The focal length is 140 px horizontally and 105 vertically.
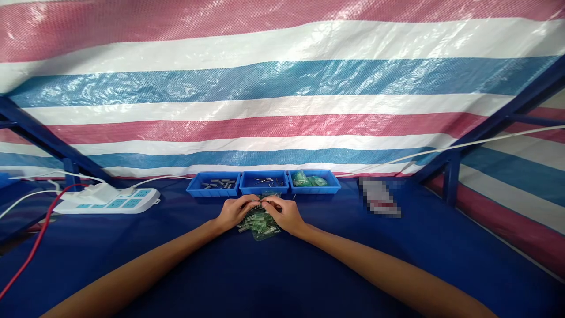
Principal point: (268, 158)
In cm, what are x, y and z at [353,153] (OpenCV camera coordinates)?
(25.8, -2.0, 41.9)

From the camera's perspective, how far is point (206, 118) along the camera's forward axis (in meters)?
0.328

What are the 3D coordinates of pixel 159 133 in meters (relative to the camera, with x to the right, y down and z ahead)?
(-0.300, -0.091, 0.379)

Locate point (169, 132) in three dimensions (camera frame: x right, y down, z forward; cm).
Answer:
(-26.5, -9.1, 36.7)

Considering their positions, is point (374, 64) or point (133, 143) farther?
point (133, 143)

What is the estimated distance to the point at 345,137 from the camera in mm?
384

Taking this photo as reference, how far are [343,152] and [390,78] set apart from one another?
23.8 centimetres

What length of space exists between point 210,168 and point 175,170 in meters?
0.132

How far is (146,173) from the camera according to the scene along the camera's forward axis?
0.504m

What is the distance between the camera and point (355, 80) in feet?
0.941

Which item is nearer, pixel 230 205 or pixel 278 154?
pixel 230 205

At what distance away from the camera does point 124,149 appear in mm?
403

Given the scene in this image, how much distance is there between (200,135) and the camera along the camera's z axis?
0.356 meters

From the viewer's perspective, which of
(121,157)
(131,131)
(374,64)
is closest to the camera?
(374,64)

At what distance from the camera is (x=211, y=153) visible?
0.432 meters

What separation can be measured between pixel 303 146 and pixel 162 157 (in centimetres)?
43.6

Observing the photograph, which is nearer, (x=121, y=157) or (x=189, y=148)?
(x=189, y=148)

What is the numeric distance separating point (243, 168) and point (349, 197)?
1.460 ft

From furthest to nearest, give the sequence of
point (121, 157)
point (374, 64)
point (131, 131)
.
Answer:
point (121, 157) → point (131, 131) → point (374, 64)

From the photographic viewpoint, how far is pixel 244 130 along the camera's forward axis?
36.7cm

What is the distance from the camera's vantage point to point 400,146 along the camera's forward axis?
406 mm

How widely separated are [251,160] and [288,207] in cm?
21.2

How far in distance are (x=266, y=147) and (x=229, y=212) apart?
0.237 metres
